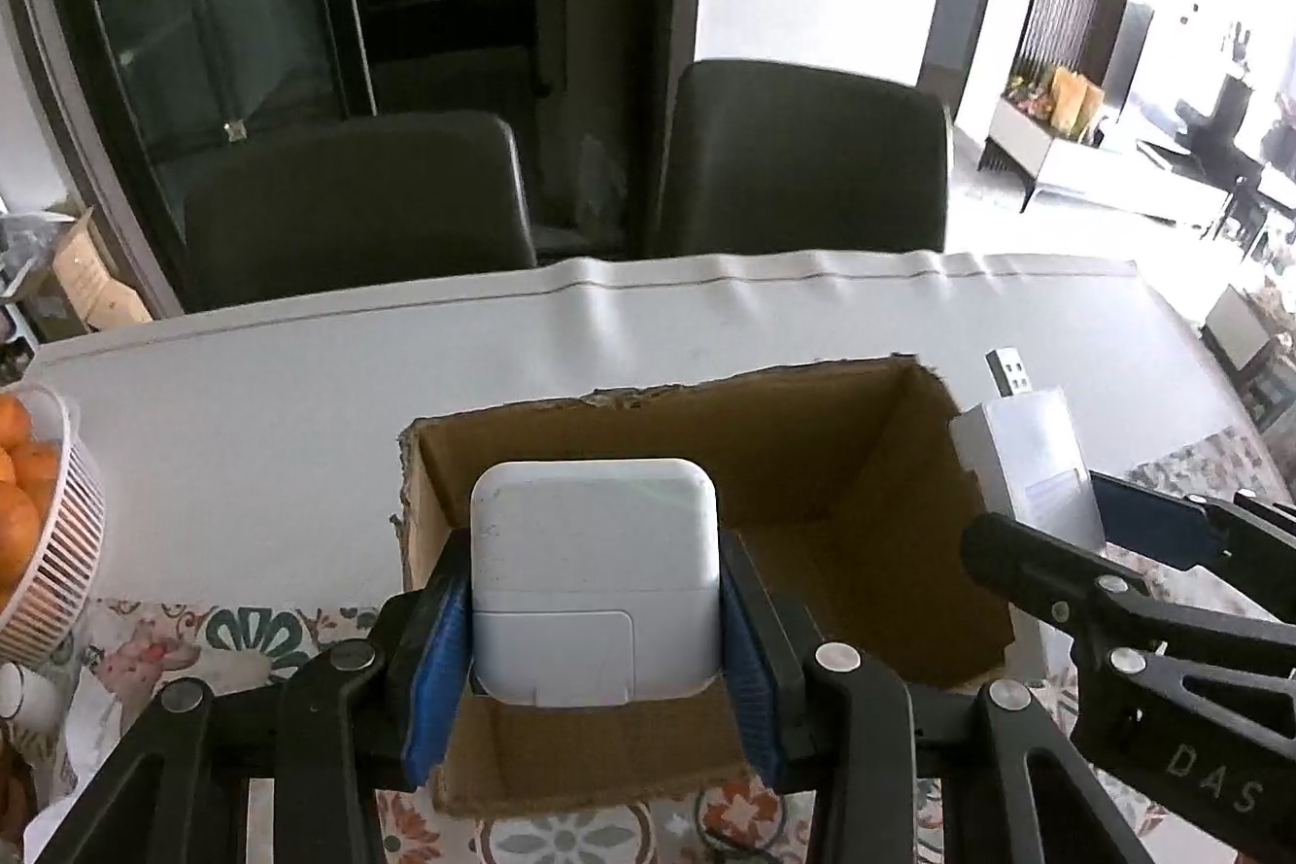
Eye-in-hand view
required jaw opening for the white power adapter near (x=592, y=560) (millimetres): 41
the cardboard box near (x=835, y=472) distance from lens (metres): 0.30
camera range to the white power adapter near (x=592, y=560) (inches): 4
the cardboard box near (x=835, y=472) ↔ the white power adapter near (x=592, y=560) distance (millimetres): 245
